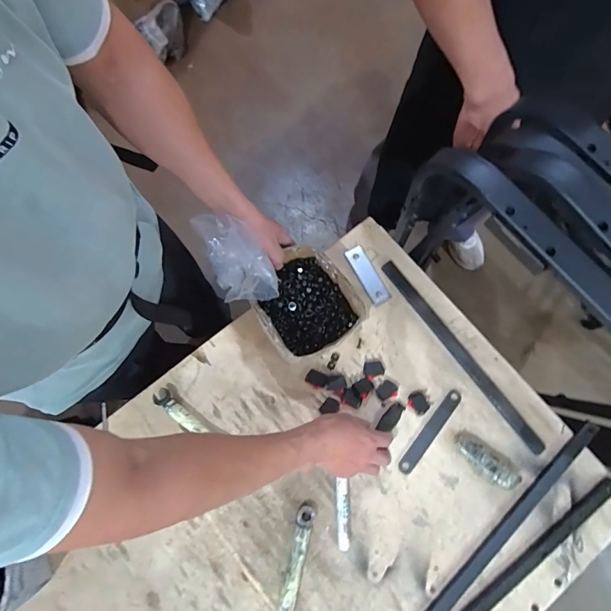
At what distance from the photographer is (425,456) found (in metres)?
0.616

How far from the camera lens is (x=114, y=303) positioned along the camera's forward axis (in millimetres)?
421

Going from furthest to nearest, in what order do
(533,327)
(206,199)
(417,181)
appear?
1. (533,327)
2. (206,199)
3. (417,181)

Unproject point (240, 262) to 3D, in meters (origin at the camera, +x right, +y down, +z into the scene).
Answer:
(-0.096, -0.063, 0.593)

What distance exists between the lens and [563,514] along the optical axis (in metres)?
0.596

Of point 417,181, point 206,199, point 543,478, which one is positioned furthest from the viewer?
point 543,478

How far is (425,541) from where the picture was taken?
588 mm

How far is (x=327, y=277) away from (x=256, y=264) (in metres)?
0.148

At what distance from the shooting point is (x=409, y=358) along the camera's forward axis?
2.135 ft

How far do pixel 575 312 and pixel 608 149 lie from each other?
4.756 feet

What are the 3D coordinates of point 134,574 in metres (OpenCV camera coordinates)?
(-0.246, 0.387, 0.577)

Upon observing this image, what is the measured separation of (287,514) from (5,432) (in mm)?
451

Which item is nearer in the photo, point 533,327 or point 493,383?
point 493,383

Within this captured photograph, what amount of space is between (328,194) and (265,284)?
116.5 cm

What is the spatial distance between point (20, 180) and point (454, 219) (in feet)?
1.639

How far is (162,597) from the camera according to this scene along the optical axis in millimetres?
570

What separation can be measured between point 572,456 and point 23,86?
77.6 centimetres

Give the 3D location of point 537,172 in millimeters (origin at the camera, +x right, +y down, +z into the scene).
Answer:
(204, -118, 353)

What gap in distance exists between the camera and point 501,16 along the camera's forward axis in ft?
1.700

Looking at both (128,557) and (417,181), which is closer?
(417,181)

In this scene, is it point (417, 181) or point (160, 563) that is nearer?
point (417, 181)

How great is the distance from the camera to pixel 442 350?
649mm

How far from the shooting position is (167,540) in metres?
0.589
